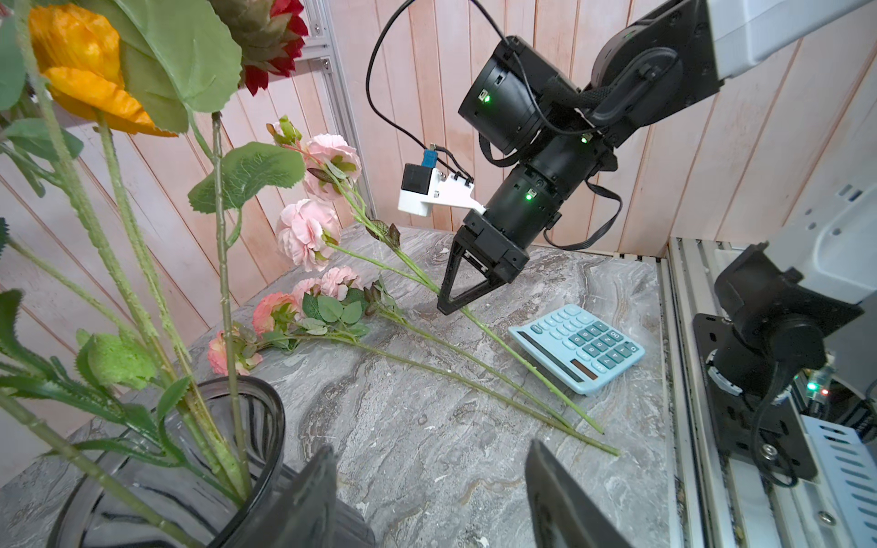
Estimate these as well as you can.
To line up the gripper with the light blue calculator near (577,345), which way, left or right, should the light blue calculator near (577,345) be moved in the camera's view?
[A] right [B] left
B
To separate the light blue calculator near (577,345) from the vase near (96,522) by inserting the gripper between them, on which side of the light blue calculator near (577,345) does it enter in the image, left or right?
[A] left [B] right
A
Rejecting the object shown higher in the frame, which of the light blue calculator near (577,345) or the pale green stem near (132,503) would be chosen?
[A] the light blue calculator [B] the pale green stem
B
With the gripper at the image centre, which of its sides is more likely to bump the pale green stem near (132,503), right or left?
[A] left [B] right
A
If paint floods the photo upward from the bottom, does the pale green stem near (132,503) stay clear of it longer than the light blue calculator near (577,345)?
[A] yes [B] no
B
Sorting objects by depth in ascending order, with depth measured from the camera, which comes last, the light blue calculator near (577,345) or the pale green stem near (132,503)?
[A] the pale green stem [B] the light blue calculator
B
